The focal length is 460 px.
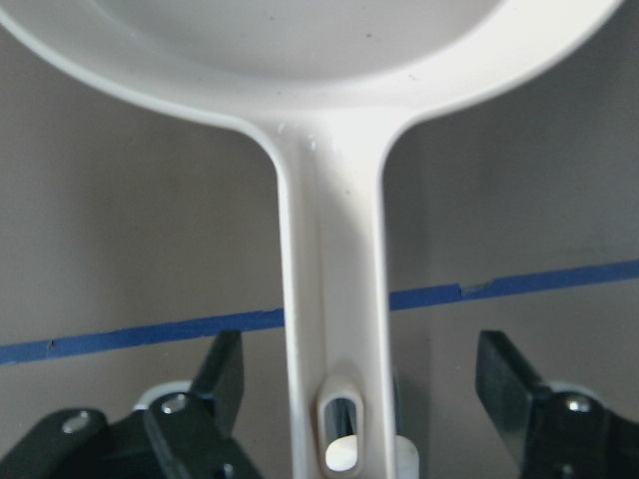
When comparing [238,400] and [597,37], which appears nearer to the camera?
[238,400]

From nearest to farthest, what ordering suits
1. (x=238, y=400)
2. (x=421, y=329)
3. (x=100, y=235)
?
(x=238, y=400) → (x=100, y=235) → (x=421, y=329)

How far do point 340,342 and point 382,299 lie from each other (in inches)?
0.74

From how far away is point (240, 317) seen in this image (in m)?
0.206

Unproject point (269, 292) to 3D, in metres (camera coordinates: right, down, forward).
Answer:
(-0.024, 0.024, 0.206)

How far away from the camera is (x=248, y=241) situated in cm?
19.9

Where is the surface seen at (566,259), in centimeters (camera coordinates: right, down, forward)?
(11.4, 1.0, 21.6)

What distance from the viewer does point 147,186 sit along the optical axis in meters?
0.190

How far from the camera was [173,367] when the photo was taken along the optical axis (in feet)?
0.686

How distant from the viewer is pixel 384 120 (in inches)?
5.69

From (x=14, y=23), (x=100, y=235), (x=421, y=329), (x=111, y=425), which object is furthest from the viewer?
(x=421, y=329)

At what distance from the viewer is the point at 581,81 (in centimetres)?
19.9

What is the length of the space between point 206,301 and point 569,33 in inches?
7.46

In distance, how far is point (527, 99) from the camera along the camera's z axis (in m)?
0.198

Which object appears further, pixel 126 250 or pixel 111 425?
pixel 126 250

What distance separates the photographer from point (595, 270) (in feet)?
0.718

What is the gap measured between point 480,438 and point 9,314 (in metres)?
0.227

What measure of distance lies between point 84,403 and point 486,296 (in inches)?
7.53

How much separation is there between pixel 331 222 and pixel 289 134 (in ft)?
0.101

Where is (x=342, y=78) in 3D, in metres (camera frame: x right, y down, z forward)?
(0.008, -0.063, 0.182)

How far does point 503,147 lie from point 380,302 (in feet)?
0.343

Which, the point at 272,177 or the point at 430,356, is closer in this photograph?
the point at 272,177

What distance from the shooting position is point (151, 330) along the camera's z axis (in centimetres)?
20.4
